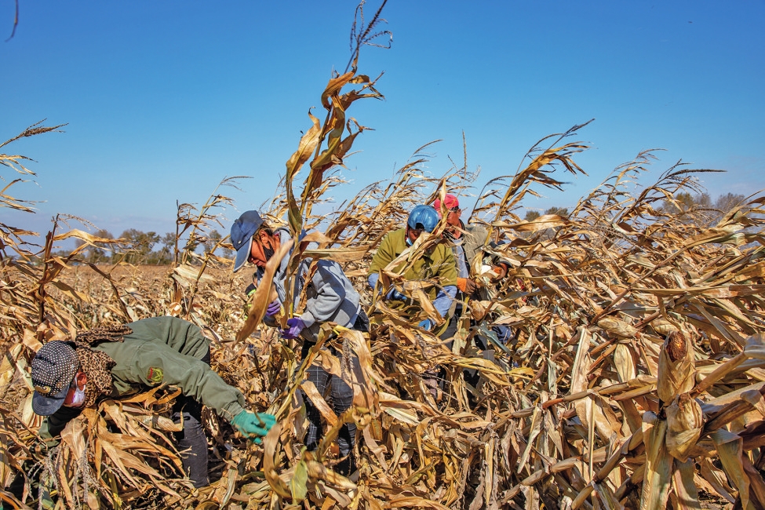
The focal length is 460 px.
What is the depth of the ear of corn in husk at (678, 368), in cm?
112.7
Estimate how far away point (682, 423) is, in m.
1.140
